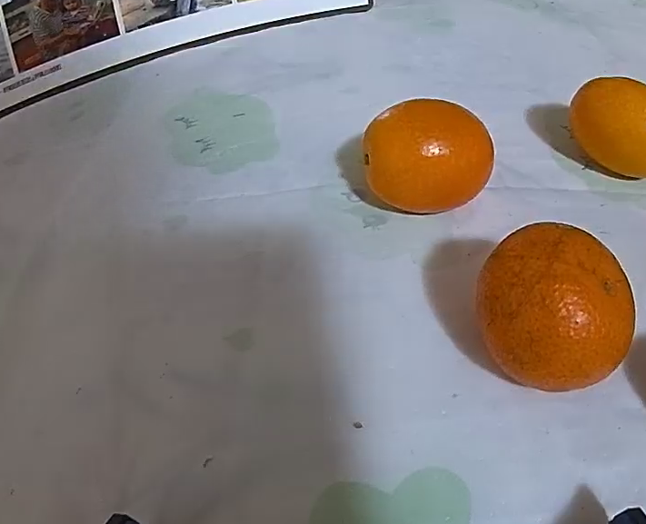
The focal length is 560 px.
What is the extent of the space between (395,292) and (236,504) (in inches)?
2.81

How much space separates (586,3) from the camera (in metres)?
0.334

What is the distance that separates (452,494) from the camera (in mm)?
110

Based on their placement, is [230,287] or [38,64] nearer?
[230,287]

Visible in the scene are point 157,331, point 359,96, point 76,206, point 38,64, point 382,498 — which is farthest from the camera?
point 38,64

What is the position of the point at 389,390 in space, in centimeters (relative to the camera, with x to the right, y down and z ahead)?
(1.6, 3.1, 13.1)

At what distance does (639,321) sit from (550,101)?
0.417ft

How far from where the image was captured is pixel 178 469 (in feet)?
0.394

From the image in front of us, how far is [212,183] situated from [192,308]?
0.195 ft

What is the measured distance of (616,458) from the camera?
111mm

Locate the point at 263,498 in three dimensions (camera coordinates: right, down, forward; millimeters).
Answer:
(-14, 51, 114)

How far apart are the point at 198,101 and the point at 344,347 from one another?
159mm

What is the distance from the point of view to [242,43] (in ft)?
0.980

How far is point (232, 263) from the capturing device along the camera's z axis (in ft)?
0.550

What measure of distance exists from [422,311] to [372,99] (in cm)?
12.1

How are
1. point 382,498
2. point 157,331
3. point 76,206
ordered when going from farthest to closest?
point 76,206 > point 157,331 > point 382,498

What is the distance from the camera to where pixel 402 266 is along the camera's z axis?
0.160 metres

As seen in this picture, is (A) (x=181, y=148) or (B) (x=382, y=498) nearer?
(B) (x=382, y=498)

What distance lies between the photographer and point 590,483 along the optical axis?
10.7 cm

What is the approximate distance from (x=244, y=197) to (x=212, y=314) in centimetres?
5.2

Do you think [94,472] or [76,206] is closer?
[94,472]

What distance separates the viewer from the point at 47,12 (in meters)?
0.266

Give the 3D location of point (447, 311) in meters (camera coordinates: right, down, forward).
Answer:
(0.033, 0.013, 0.147)
